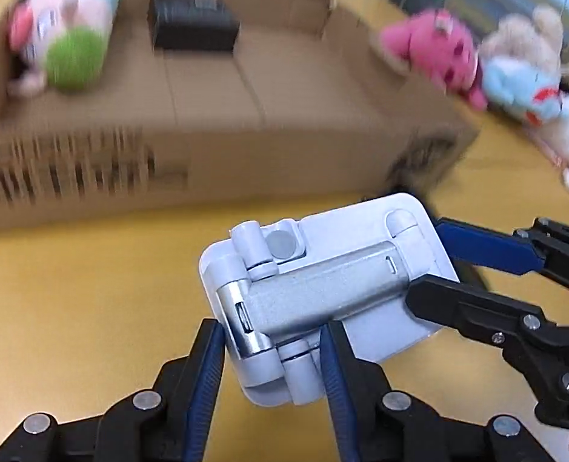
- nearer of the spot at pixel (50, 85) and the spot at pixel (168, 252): the spot at pixel (168, 252)
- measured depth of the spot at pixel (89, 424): 6.9cm
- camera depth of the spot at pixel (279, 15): 48.0cm
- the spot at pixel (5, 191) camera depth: 17.4cm
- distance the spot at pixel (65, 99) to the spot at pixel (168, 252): 19.2cm
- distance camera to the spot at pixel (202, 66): 37.6cm
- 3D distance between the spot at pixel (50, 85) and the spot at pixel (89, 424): 34.1cm
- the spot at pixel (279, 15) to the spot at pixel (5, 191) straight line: 45.1cm
